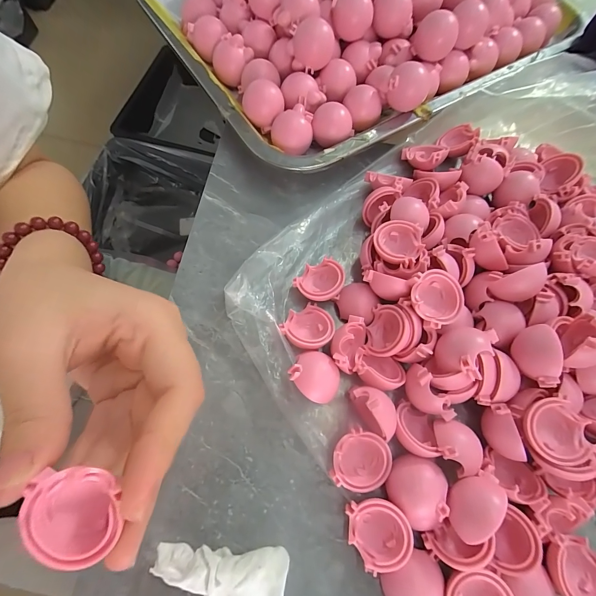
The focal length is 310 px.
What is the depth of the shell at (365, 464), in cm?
16.1
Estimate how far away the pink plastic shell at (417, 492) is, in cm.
15.4
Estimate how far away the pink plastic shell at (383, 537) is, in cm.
15.0
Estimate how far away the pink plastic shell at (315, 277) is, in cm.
19.6
